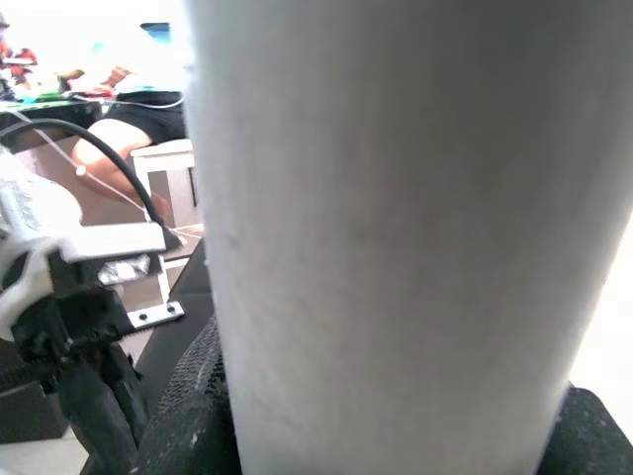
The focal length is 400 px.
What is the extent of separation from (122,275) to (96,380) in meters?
0.057

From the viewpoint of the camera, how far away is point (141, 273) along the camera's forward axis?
0.201 meters

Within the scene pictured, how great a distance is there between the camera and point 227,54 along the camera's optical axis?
44 millimetres

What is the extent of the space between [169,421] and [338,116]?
0.169ft

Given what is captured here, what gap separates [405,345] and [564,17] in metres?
0.039

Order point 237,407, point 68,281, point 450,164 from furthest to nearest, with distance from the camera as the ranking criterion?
point 68,281 > point 237,407 > point 450,164

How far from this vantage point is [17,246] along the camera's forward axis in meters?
0.192

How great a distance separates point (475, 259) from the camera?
4.6 centimetres

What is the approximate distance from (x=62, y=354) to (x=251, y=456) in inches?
6.95

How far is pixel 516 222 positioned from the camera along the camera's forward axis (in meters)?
0.044

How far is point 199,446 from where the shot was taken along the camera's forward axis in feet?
0.195

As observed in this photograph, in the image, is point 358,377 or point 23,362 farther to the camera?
point 23,362

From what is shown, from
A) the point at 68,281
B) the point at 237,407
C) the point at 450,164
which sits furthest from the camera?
the point at 68,281

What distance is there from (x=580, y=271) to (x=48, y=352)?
227 millimetres

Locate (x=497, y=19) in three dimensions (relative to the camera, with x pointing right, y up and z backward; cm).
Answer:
(1.7, 2.0, -3.7)

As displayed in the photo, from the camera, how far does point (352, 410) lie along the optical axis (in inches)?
2.19

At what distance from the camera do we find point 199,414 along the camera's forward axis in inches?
2.43

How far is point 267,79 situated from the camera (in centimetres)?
4.3

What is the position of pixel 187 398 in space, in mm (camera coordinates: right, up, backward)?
(-20, -26, -63)

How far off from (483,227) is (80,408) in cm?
22.2

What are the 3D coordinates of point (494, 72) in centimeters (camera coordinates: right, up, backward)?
(1.7, 1.5, -3.8)
